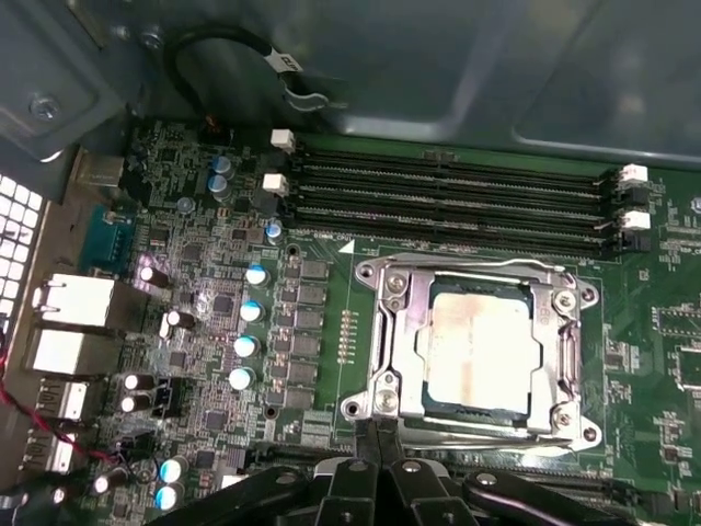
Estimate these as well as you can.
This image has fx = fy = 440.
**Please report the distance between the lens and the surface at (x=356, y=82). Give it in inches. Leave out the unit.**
6.7

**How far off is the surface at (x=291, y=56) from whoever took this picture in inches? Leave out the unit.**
6.3

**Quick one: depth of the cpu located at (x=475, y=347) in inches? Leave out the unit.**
6.8

